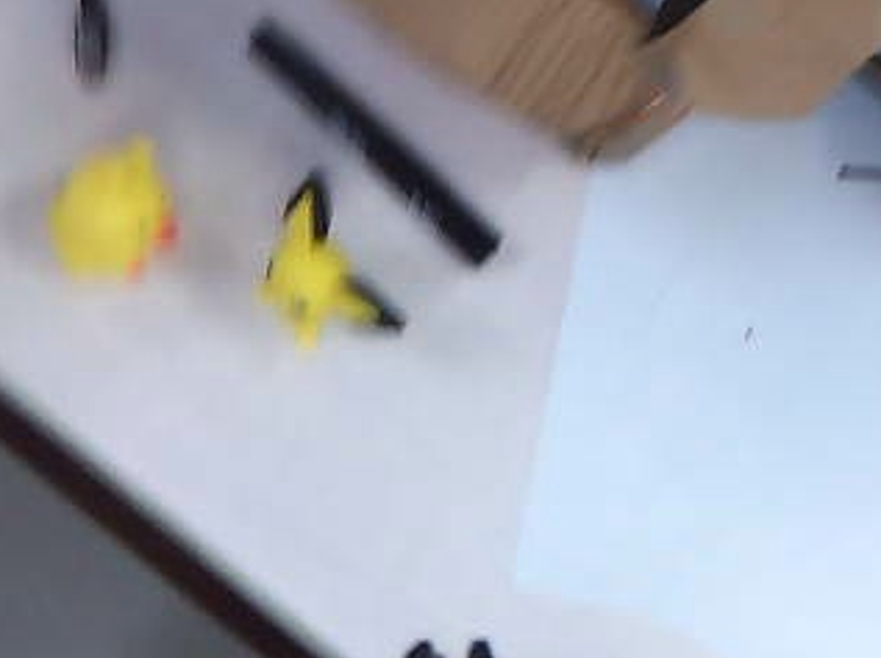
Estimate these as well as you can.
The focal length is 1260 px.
Q1. How far into the scene is the black marker @ 279,54, counting from the camera? [m] Roughly is fine.
A1. 0.54 m or so.

Q2. how wide is the yellow toy @ 112,220, more than 0.023 m?
A2. yes

Q3. Judging from the image, how far is the yellow toy @ 112,220 from the black marker @ 279,54? [m] Roughly is fine.
A3. About 0.12 m apart.

Q4. What distance is the yellow toy @ 112,220 from the camera at? [m] Roughly is fine.
A4. About 0.45 m.

